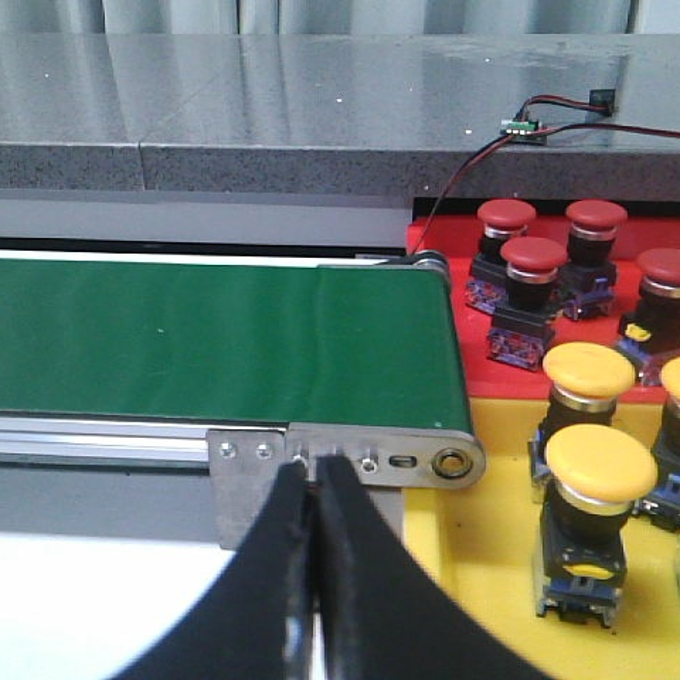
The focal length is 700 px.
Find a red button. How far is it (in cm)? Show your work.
Location: (503, 213)
Edge pixels: (478, 214), (536, 214)
Size in the image = 536 - 478 = 58 px
True size ≈ 3.7 cm
Distance from the camera = focal length * true size / size in the image = 700 * 3.7 / 58 = 44.7 cm
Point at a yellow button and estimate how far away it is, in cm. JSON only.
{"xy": [598, 461], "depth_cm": 25.5}
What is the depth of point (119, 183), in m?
0.570
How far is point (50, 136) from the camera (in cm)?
57.5
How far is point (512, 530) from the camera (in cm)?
32.5
